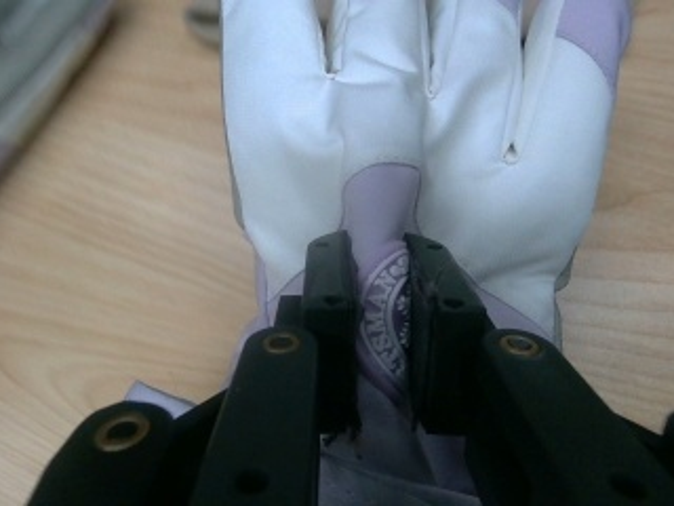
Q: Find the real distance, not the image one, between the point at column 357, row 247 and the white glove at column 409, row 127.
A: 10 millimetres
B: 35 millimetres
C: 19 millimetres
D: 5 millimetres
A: B
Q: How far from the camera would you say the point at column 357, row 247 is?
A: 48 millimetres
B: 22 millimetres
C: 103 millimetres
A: C
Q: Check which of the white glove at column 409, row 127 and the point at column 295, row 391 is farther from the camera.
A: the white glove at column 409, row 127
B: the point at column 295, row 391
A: A
